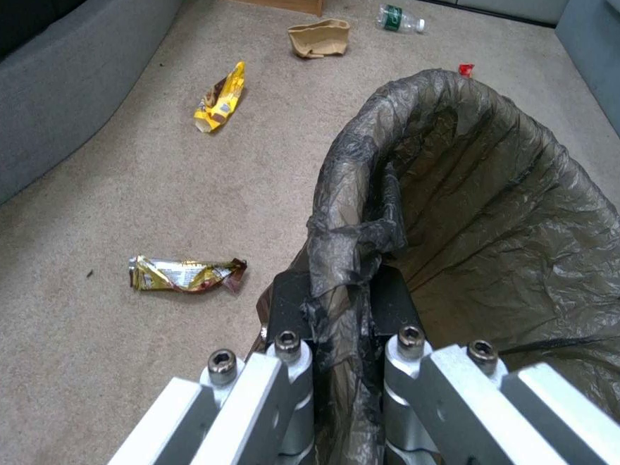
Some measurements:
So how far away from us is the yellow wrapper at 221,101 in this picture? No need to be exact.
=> roughly 0.83 m
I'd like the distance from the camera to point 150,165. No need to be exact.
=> roughly 0.72 m
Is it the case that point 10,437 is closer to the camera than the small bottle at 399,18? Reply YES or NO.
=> YES
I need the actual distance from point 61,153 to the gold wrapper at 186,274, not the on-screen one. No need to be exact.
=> roughly 0.37 m
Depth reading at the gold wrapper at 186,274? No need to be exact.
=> roughly 0.56 m
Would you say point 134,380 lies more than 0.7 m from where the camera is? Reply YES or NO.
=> NO
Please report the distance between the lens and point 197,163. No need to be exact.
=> roughly 0.74 m
